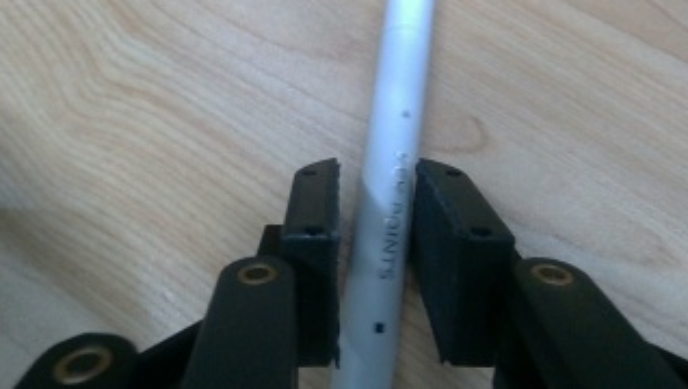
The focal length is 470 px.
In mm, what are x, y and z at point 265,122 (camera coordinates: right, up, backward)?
(-20, 19, -120)

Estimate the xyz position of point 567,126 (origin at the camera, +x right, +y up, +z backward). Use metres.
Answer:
(0.057, 0.018, -0.122)

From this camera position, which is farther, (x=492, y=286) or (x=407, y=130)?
(x=407, y=130)

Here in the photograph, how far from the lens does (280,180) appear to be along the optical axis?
0.380 feet

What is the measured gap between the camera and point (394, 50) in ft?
0.349

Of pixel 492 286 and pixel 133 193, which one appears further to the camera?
pixel 133 193

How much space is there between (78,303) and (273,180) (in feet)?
0.174

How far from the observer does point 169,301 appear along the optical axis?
0.352ft

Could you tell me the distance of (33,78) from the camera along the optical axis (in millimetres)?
122

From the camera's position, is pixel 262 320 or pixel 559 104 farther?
pixel 559 104

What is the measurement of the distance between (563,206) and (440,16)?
0.060 m

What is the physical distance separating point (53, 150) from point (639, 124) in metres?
0.150

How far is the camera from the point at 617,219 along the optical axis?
0.378 ft

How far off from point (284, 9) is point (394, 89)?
5.1 centimetres

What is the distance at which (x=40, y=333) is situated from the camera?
0.105m

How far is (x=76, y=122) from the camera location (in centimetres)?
11.9

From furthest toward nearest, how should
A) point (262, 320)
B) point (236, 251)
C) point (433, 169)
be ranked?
1. point (236, 251)
2. point (433, 169)
3. point (262, 320)

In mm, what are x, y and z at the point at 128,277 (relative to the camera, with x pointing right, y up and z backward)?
(-50, -19, -109)

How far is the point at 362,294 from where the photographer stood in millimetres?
87

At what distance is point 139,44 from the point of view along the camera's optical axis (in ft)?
0.411

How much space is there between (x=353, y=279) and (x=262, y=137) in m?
0.048

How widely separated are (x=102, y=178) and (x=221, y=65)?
42mm

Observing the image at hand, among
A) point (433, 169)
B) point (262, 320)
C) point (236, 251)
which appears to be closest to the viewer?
point (262, 320)
